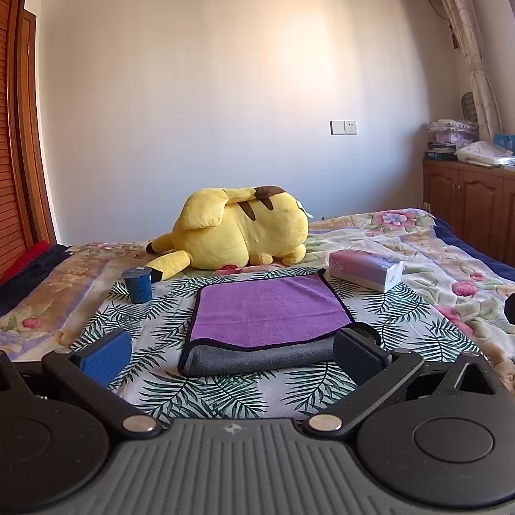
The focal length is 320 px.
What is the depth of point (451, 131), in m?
1.45
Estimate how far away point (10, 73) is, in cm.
71.2
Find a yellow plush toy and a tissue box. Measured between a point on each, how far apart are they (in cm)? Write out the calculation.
Yellow plush toy: pixel (253, 226), depth ≈ 86.8 cm
Tissue box: pixel (375, 271), depth ≈ 61.3 cm
Gap across the image ≈ 27.0 cm
Depth gap = 86.8 - 61.3 = 25.5 cm
Straight-line distance = sqrt(gap across the image^2 + depth gap^2) = sqrt(27.0^2 + 25.5^2) = 37.1 cm
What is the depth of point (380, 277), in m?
0.61
